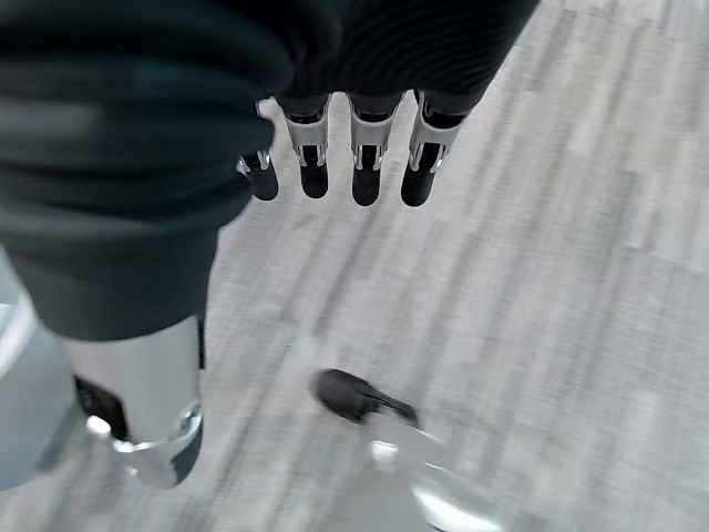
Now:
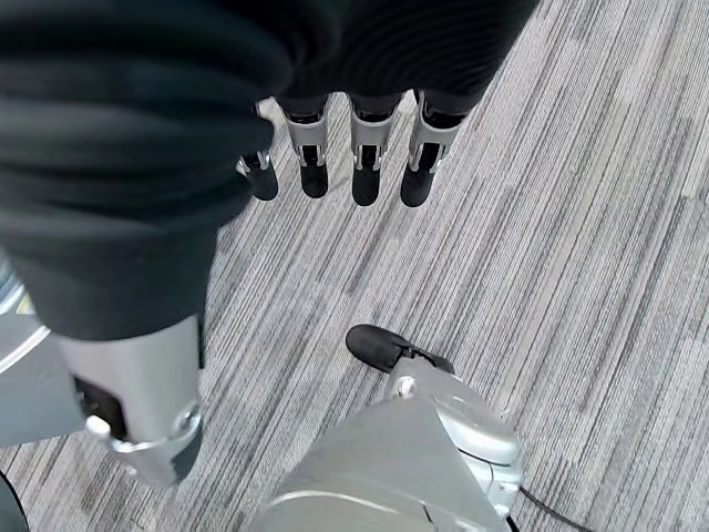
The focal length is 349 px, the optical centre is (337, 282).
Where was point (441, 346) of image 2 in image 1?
[406, 392]
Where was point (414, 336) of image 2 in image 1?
[380, 382]
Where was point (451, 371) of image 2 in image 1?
[415, 421]
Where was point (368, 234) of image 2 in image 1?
[333, 274]
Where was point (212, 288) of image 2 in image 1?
hidden
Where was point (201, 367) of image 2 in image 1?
on the gripper
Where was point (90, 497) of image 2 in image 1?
out of view
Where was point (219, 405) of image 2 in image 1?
hidden
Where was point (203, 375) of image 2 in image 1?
hidden
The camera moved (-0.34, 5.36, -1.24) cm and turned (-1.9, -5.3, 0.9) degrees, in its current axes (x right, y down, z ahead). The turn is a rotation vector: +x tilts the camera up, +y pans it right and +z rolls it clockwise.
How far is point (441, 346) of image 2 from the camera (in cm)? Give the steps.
Match in image 1: (406, 392)
Lens distortion: small
With the camera's turn undone = (406, 392) rotated by (1.9, 5.3, -0.9) degrees = (441, 380)
Shift in y = 380 − 346 = 34 px
Pixels from centre = 380 − 282 = 98 px
Depth = (focal length × move down − pixels from centre × move ahead) / shift = (349 × 5.36 − 98 × (-1.24)) / 34 = (1870.64 − (-121.52)) / 34 = 1992.16 / 34 = 58.6 cm
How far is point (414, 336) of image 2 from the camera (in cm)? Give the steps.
Match in image 1: (380, 382)
Lens distortion: small
With the camera's turn undone = (380, 382) rotated by (1.9, 5.3, -0.9) degrees = (414, 370)
Shift in y = 370 − 336 = 34 px
Pixels from centre = 370 − 282 = 88 px
Depth = (focal length × move down − pixels from centre × move ahead) / shift = (349 × 5.36 − 88 × (-1.24)) / 34 = (1870.64 − (-109.12)) / 34 = 1979.76 / 34 = 58.2 cm
